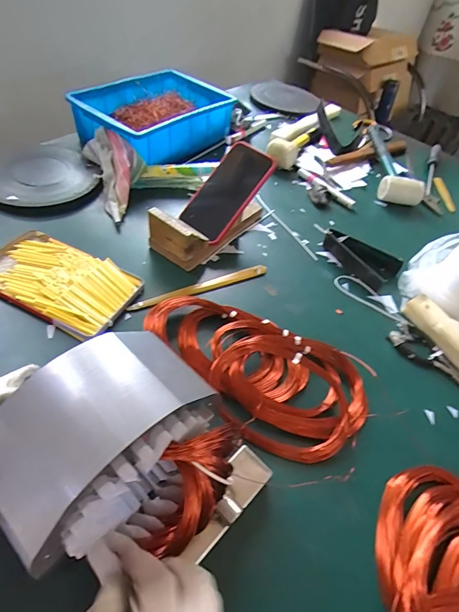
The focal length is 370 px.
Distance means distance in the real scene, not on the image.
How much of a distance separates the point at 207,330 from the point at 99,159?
0.401 metres

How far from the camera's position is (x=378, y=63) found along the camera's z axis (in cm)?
151.5

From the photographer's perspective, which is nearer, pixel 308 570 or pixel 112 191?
pixel 308 570

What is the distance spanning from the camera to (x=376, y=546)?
340 millimetres

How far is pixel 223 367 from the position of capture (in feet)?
1.405

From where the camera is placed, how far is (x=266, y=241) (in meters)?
0.625

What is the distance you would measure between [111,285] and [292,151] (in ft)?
1.629

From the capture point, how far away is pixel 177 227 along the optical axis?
0.508 metres

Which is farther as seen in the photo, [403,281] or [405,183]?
[405,183]

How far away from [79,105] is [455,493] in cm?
78.6

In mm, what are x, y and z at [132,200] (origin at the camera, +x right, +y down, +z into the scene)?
(-172, -187, 657)

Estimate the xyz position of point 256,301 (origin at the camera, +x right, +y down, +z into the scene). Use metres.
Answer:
(0.040, -0.007, 0.540)

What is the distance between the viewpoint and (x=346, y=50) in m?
1.535

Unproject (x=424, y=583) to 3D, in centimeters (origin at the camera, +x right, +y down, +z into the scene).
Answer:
(16.7, 23.8, 31.5)

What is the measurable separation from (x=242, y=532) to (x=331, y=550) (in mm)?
83

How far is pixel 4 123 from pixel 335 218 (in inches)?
28.06

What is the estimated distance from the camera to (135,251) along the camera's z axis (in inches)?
22.60

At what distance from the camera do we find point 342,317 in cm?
53.4

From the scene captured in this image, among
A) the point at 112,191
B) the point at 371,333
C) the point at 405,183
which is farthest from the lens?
the point at 405,183

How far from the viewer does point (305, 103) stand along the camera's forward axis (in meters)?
1.136

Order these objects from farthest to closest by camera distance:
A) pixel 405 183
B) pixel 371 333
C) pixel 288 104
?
pixel 288 104, pixel 405 183, pixel 371 333

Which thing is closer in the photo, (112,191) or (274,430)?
(274,430)

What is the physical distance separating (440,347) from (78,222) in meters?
0.564
